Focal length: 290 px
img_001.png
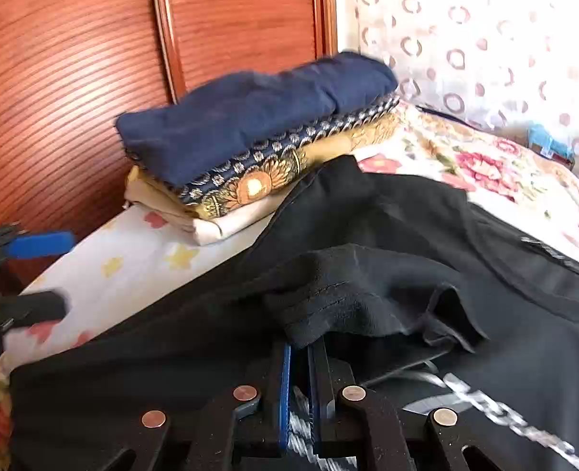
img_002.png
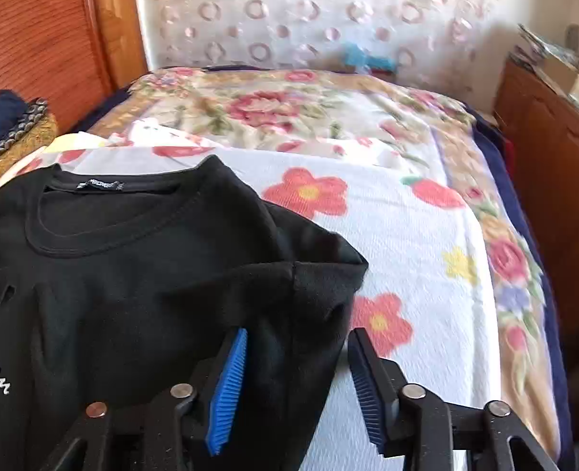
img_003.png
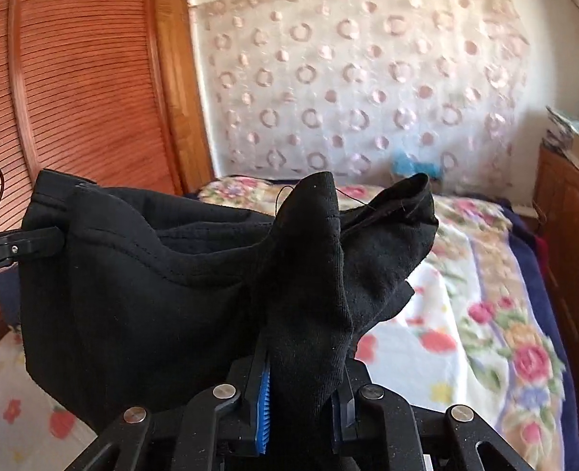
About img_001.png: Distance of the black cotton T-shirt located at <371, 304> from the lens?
0.112 m.
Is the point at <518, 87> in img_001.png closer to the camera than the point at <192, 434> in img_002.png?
No.
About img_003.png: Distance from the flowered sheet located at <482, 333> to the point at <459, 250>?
0.397 m.
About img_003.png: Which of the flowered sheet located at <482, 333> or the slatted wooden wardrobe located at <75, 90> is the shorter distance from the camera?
The flowered sheet.
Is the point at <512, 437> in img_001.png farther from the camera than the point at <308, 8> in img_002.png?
No.
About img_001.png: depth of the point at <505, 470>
0.034 m.
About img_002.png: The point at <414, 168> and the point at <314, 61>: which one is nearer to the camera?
The point at <414, 168>.
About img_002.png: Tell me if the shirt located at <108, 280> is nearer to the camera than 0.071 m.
No.
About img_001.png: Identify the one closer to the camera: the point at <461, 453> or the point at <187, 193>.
The point at <461, 453>.
